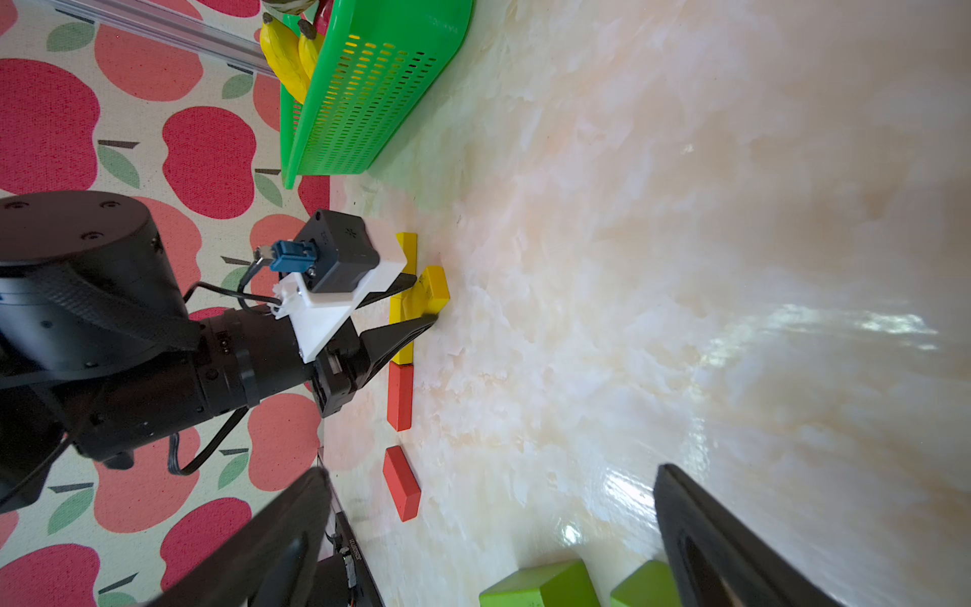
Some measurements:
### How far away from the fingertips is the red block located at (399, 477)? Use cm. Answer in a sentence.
I'd put it at 27.4 cm.

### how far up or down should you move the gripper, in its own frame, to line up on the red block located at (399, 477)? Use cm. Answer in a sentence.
You'd move 20.7 cm down.

